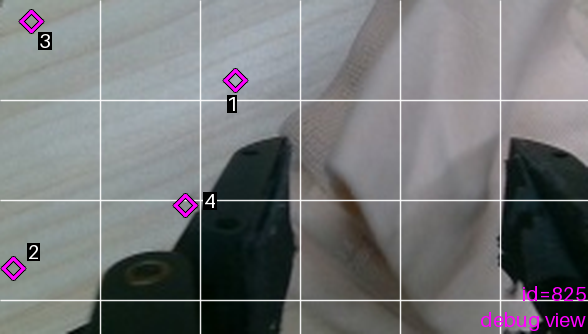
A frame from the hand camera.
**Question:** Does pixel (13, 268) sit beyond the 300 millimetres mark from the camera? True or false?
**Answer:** False

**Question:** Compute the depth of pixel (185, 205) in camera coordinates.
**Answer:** Around 161 millimetres

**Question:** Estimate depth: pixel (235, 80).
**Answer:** Around 164 millimetres

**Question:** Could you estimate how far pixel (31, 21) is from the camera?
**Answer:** Around 173 millimetres

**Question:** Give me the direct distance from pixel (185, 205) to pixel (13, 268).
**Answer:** Around 52 millimetres

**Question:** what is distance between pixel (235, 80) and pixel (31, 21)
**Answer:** Around 66 millimetres

